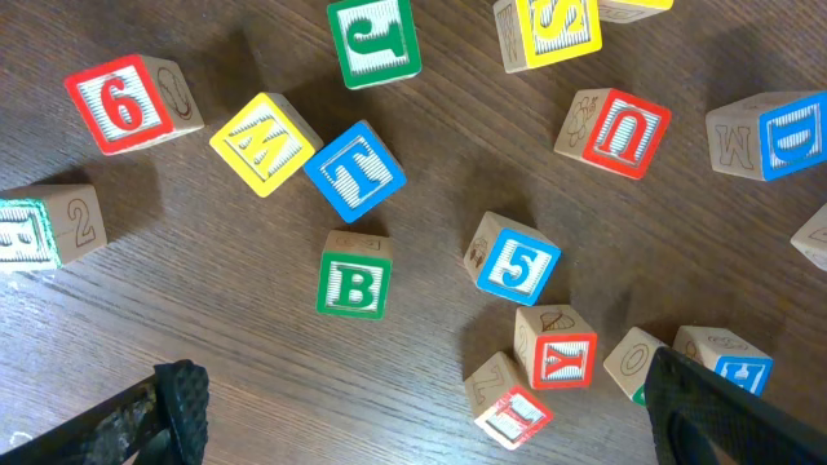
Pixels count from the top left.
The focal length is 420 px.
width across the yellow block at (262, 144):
0.034 m
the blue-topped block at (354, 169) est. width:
0.031 m
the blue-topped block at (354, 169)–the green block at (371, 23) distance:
0.054 m
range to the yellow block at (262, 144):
0.163 m
